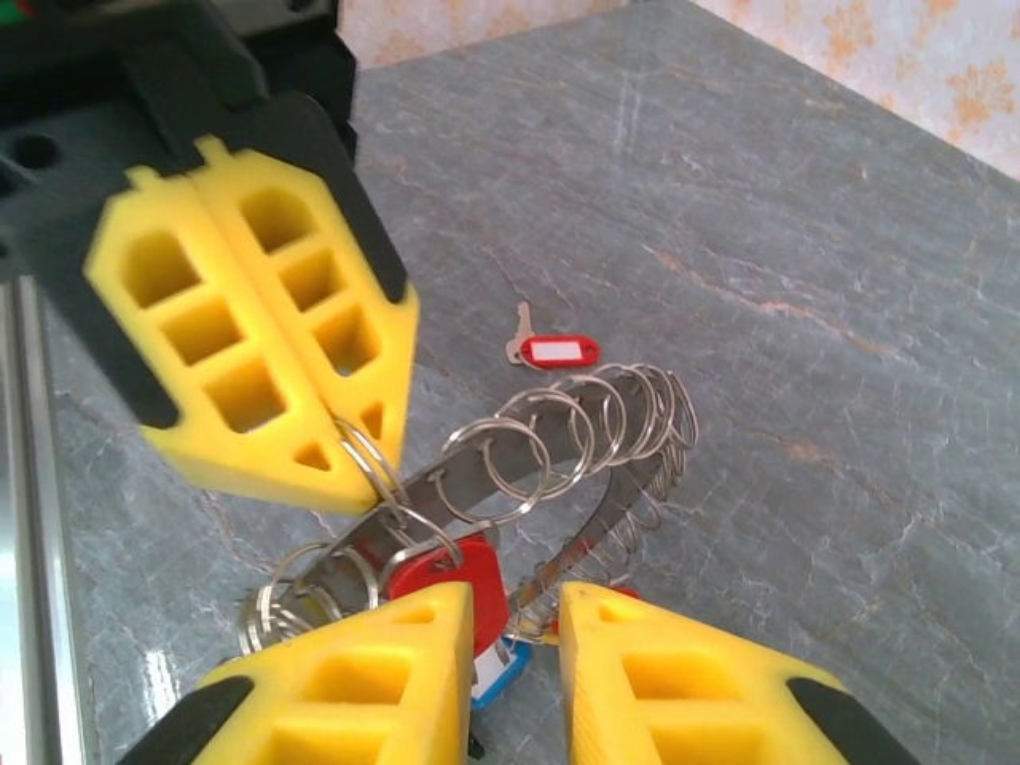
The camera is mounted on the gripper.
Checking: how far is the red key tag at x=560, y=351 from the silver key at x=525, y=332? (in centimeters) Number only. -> 2.9
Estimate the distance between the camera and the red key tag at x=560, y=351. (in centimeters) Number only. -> 38.1
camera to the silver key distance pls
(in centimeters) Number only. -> 39.7
